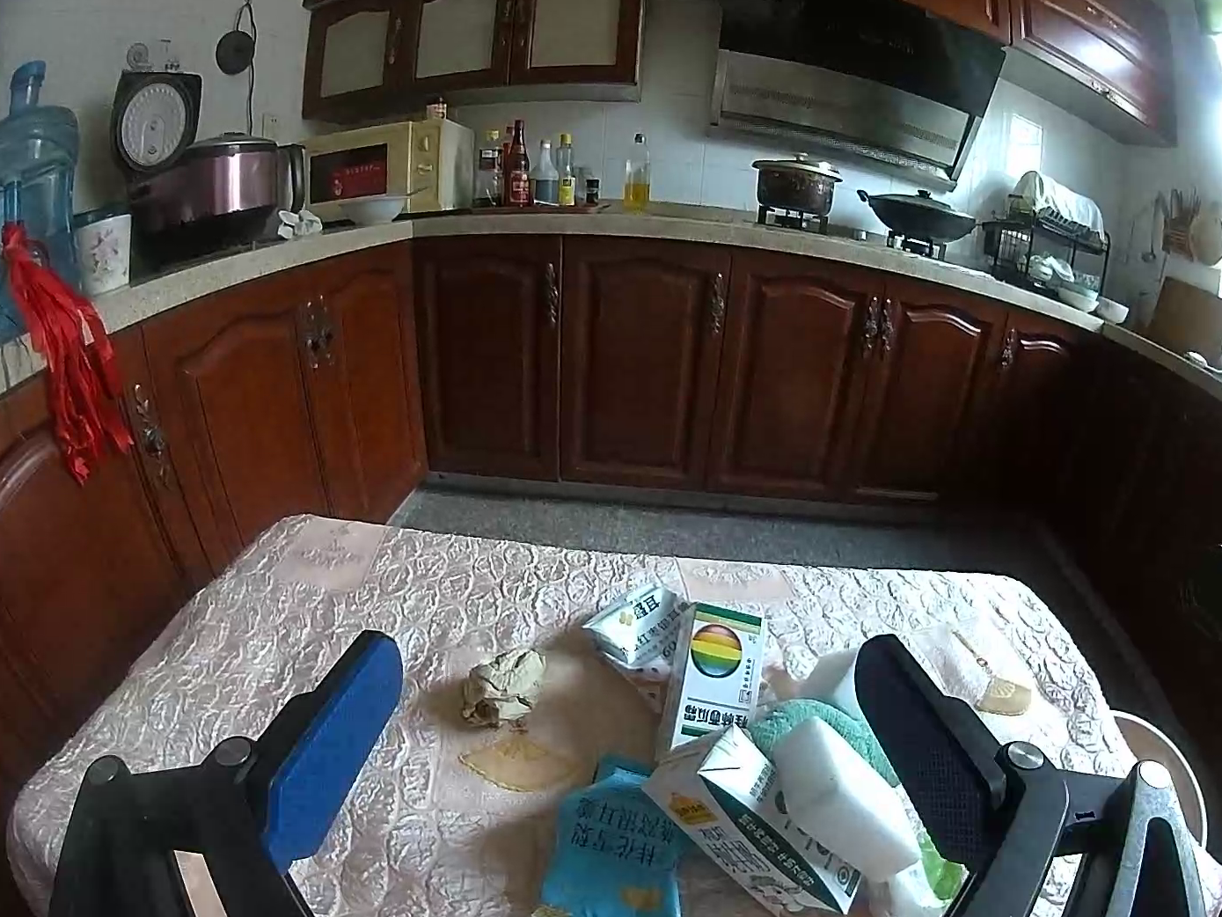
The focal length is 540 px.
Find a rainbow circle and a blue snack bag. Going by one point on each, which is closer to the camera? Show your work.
Rainbow circle: pixel (716, 649), depth ≈ 31.5 cm
Blue snack bag: pixel (609, 884), depth ≈ 21.5 cm
Depths: 21.5 < 31.5
Answer: blue snack bag
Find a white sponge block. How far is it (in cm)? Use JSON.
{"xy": [838, 801], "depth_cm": 18.8}
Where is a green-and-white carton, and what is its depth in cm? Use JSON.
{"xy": [716, 785], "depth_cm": 20.6}
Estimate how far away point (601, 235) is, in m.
1.161
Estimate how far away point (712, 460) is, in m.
1.449
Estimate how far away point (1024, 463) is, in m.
1.410
